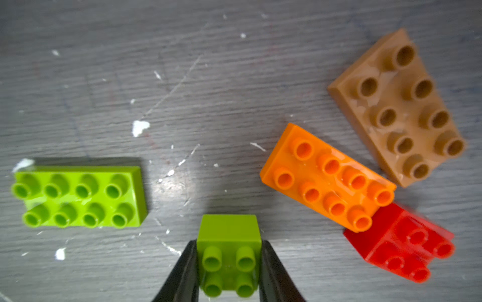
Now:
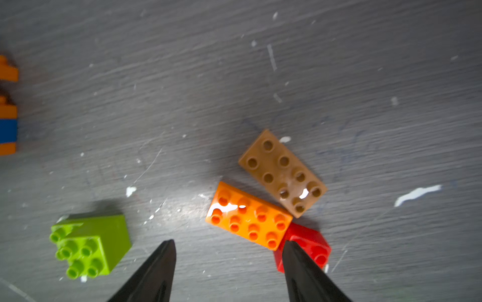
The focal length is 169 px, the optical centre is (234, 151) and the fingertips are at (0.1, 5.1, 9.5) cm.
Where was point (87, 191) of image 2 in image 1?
[66, 122]
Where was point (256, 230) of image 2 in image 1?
[343, 201]
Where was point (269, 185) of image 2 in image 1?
[382, 131]
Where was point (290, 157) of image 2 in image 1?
[433, 83]
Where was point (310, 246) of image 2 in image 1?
[425, 230]
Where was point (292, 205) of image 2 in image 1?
[403, 168]
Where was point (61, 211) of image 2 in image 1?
[20, 151]
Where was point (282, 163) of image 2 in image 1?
[417, 93]
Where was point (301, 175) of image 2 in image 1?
[439, 116]
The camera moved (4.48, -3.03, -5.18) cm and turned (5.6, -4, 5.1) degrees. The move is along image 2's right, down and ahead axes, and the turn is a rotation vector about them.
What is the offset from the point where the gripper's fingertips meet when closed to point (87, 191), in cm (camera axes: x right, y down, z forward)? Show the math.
Same point in image 1: (66, 122)
Lens distortion: small, but non-square pixels can throw off triangulation
Depth ≈ 14.8 cm
Right of the camera ≈ -12.8 cm
Down from the camera ≈ 3.2 cm
Offset = (right, down, depth) − fingertips = (-12.8, 3.2, 14.8) − (0.1, 5.1, 9.5) = (-12.9, -1.9, 5.3) cm
Between the fingers? no
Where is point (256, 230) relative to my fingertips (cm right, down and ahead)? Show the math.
Same point in image 1: (343, 201)
Lens distortion: small
Without the rotation = (343, 201) rotated by (-5.6, 4, -5.1) degrees = (370, 211)
Parallax in x = 370 − 256 = 114 px
Pixels from centre = 370 − 234 = 136 px
Depth = (focal length × move right − pixels from centre × move ahead) ÷ parallax = (169 × 4.48 − 136 × (-5.18)) ÷ 114 = (757.12 − (-704.48)) ÷ 114 = 1461.6 ÷ 114 = 12.8 cm
Right of the camera ≈ 1.7 cm
Down from the camera ≈ 5.6 cm
Offset = (right, down, depth) − fingertips = (1.7, 5.6, 12.8) − (0.1, 5.1, 9.5) = (1.6, 0.5, 3.3) cm
Between the fingers? no
